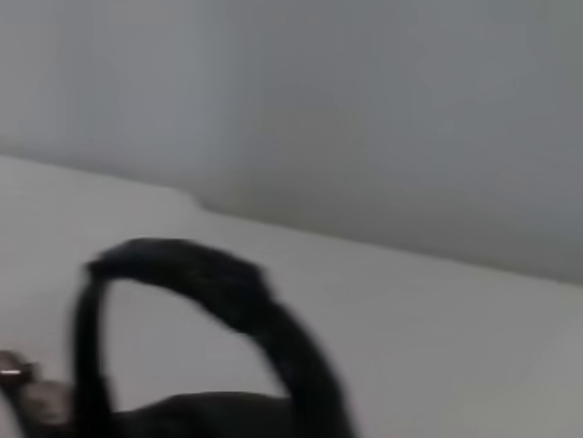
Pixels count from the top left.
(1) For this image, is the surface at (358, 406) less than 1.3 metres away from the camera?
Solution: yes
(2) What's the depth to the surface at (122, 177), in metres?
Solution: 0.857
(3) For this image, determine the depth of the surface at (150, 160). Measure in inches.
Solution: 32.7
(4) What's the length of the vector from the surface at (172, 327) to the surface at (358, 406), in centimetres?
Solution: 13.5
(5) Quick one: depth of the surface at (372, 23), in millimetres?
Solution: 645
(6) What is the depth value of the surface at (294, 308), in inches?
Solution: 24.0
